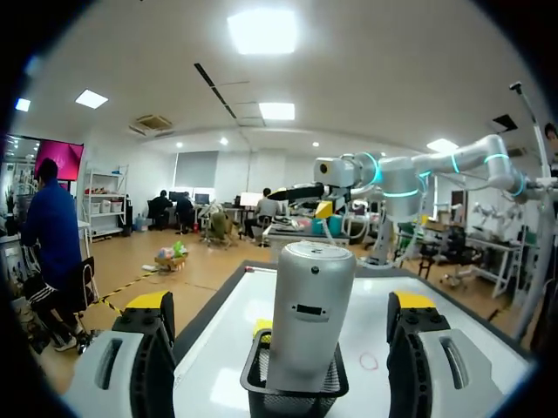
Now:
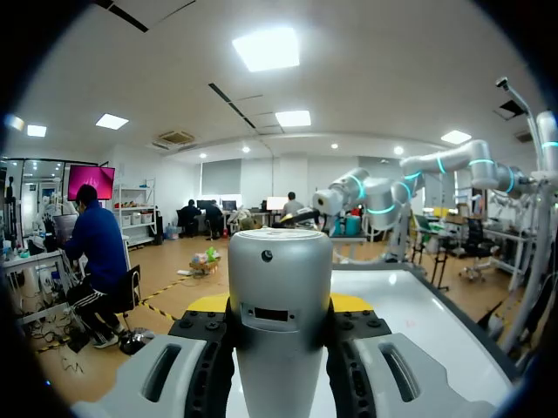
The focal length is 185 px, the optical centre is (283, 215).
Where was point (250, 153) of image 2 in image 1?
[228, 146]
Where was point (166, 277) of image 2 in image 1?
[132, 272]
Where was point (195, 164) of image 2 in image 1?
[171, 153]
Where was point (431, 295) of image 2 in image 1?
[453, 307]
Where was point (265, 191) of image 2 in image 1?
[239, 186]
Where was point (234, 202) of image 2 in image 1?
[206, 196]
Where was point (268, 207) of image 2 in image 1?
[242, 203]
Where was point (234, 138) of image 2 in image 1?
[213, 127]
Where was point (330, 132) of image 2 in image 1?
[313, 129]
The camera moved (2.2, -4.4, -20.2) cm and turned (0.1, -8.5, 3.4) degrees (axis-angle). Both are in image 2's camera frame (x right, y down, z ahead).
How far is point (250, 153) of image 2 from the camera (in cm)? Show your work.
Same point in image 1: (228, 146)
Lens distortion: too large to triangulate
Depth by eye ≈ 501.9 cm
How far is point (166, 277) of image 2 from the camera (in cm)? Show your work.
Same point in image 1: (132, 272)
Lens distortion: too large to triangulate
Depth by eye ≈ 218.7 cm
